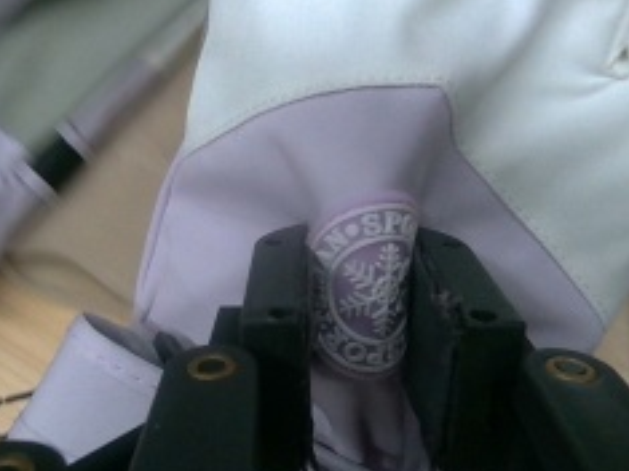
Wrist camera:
Query: how far away is the round snowflake badge at (370, 298) from the camera in this shot
a: 9.3 centimetres b: 15.0 centimetres
Result: a
Query: Where along the depth axis is pixel (301, 279), counting from the camera?
a: 13.3 centimetres b: 8.5 centimetres
Result: b
Query: Please report the distance between the lens and pixel (566, 210).
a: 5.3 centimetres b: 10.8 centimetres c: 45.4 centimetres d: 22.2 centimetres
Result: b
Query: how far is it the white glove at (480, 78) to the round snowflake badge at (370, 298)
a: 2.5 centimetres b: 4.0 centimetres
Result: b
